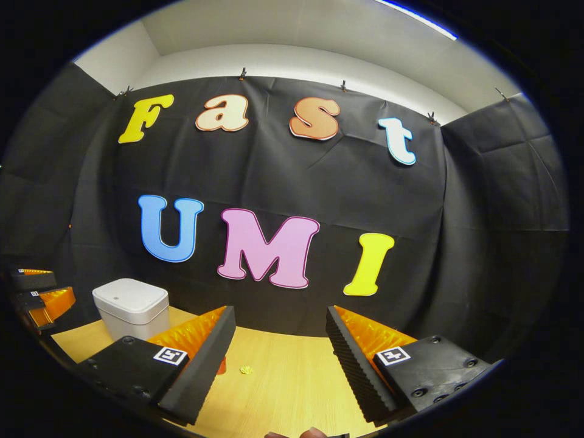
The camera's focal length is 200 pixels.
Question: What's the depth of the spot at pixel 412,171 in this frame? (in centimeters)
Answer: About 70.6 centimeters

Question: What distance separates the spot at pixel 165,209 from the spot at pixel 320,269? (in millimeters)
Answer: About 674 millimeters

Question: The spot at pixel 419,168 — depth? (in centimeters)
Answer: About 70.8 centimeters

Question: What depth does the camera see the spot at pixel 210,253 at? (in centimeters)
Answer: About 68.7 centimeters

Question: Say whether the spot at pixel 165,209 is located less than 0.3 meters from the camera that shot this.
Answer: No

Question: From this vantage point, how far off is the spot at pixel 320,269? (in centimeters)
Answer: About 69.8 centimeters

